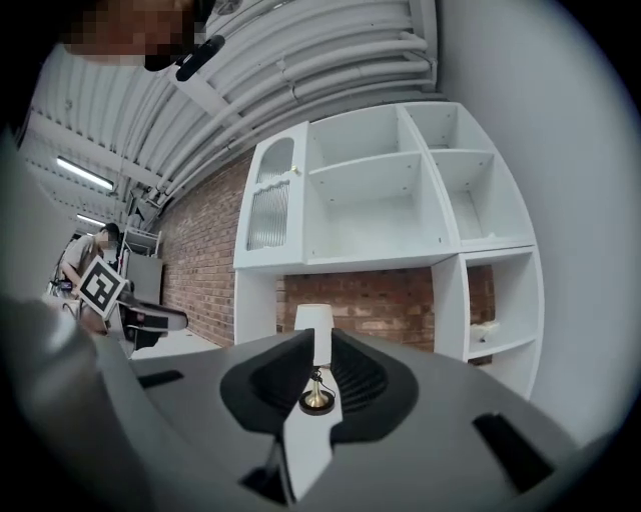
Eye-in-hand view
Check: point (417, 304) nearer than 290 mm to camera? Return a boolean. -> False
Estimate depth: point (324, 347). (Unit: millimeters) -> Around 410 mm
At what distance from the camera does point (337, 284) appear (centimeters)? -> Around 70 cm
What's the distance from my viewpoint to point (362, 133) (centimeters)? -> Around 59 cm
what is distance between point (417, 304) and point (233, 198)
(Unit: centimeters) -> Around 150 cm
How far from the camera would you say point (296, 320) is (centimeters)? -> Around 47 cm
